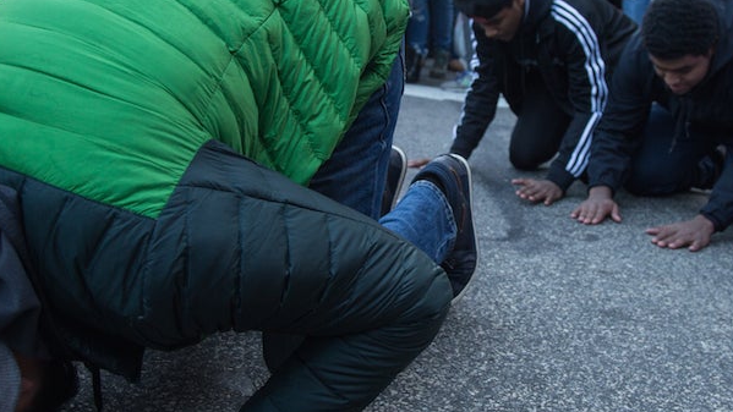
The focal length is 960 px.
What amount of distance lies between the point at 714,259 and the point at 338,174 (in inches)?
72.7

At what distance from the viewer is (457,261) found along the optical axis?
2380 mm

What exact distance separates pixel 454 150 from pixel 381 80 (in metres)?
2.02

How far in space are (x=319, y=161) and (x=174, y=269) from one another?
431 millimetres

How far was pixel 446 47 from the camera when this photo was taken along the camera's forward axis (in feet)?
24.0

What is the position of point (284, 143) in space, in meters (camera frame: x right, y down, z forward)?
(-0.14, -0.11, 1.71)

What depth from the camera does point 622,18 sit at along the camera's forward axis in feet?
14.3

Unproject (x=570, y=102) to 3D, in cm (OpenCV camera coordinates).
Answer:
(92, -47, 423)

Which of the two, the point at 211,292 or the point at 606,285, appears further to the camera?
the point at 606,285

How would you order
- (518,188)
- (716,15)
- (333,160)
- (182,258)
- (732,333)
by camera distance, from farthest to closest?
(518,188)
(716,15)
(732,333)
(333,160)
(182,258)

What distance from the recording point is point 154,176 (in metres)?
1.39

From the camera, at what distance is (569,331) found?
253 cm

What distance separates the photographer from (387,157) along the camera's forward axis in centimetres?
214

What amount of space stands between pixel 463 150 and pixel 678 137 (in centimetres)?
96

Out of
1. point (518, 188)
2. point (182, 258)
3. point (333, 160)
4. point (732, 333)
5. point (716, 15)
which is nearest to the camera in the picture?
point (182, 258)

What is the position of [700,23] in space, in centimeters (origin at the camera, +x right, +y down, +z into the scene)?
(118, -65, 327)

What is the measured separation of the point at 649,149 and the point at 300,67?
282 centimetres

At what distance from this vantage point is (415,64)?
270 inches

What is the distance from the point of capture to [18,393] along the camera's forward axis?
1.46m

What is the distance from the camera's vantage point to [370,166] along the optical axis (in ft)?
6.83

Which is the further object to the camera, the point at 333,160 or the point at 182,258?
the point at 333,160

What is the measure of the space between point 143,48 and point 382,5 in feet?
1.92
